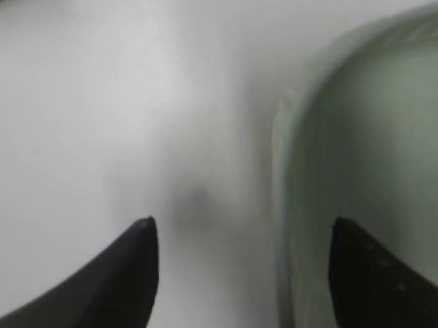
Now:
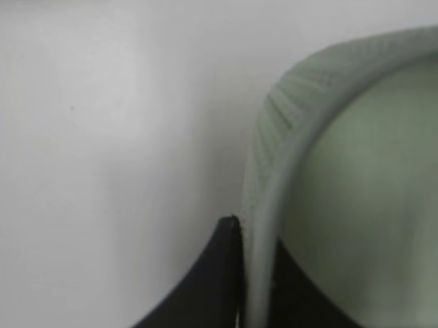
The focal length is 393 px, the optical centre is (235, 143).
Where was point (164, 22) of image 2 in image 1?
[150, 47]
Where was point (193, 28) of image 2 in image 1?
[188, 51]
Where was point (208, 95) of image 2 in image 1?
[212, 134]
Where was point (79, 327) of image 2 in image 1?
out of view
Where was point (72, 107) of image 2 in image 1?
[46, 157]
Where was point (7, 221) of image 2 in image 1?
out of view
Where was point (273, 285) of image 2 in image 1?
on the gripper
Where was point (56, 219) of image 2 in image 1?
[40, 284]
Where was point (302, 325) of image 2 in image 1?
on the gripper
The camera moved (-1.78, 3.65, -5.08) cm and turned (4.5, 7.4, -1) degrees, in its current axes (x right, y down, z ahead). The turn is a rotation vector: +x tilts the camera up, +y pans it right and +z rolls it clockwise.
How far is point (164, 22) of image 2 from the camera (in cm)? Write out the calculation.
Match in image 1: (150, 47)
Lens distortion: small
Without the rotation = (150, 47) rotated by (-4.5, -7.4, 1) degrees = (98, 74)
Parallax in x = 98 − 164 = -66 px
Pixels from centre = 98 − 235 = -137 px
Depth = (focal length × move right − pixels from centre × move ahead) ÷ parallax = (393 × (-1.78) − (-137) × (-5.08)) ÷ (-66) = (-699.54 − 695.96) ÷ (-66) = -1395.5 ÷ (-66) = 21.1 cm
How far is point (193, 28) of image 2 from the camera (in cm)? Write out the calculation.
Match in image 1: (188, 51)
Lens distortion: small
Without the rotation = (188, 51) rotated by (-4.5, -7.4, 1) degrees = (138, 80)
Parallax in x = 138 − 193 = -55 px
Pixels from centre = 138 − 235 = -97 px
Depth = (focal length × move right − pixels from centre × move ahead) ÷ parallax = (393 × (-1.78) − (-97) × (-5.08)) ÷ (-55) = (-699.54 − 492.76) ÷ (-55) = -1192.3 ÷ (-55) = 21.7 cm
